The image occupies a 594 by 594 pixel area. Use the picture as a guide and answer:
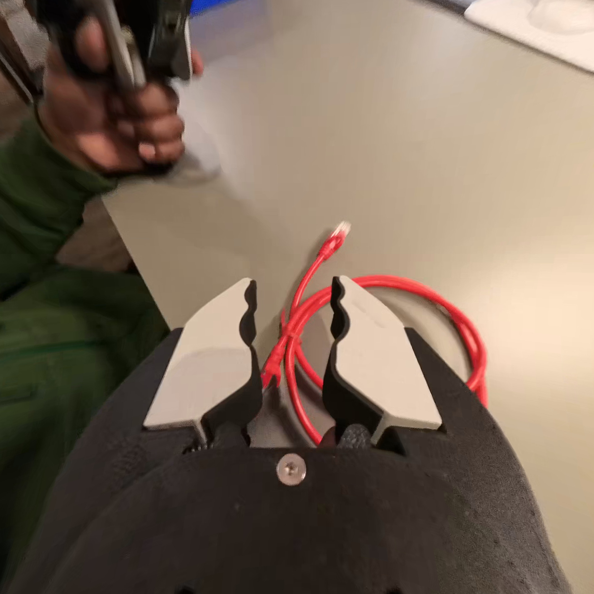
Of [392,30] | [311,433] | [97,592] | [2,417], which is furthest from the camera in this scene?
[392,30]

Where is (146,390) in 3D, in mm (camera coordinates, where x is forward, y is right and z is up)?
(70, -42, -26)

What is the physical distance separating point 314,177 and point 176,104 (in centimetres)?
14.5

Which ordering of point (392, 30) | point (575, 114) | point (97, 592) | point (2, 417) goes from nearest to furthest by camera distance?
point (97, 592) < point (2, 417) < point (575, 114) < point (392, 30)

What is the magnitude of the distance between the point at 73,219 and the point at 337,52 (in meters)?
0.416

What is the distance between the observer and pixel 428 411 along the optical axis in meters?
0.064

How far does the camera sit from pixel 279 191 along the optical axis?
0.259 meters

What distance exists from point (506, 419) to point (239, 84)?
18.22 inches

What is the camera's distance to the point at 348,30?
378 mm

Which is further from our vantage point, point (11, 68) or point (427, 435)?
point (11, 68)

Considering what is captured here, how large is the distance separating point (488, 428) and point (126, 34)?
0.303 meters

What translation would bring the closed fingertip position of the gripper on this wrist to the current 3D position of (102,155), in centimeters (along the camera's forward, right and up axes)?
(10.2, -19.0, 13.1)

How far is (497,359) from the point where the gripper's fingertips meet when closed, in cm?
16.3

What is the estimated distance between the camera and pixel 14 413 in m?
0.201

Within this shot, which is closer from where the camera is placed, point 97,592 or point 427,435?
point 97,592

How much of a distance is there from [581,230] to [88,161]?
0.468 meters

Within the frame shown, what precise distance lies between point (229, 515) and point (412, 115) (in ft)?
1.269

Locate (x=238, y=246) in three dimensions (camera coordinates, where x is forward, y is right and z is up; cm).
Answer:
(23.5, -5.5, 4.8)

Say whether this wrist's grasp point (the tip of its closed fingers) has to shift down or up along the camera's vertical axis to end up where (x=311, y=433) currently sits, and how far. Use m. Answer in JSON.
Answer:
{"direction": "down", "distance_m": 0.097}

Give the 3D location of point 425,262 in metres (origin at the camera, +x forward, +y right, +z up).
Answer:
(0.219, 0.113, 0.030)

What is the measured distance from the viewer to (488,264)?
0.215 metres

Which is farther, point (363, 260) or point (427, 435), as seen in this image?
point (363, 260)

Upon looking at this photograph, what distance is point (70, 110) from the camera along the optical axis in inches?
8.39

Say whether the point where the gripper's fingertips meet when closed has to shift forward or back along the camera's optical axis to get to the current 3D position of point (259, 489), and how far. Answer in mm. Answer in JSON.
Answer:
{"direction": "back", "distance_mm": 97}

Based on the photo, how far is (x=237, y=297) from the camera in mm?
109

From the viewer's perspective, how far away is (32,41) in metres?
0.414

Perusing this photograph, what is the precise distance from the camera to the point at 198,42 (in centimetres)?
38.7
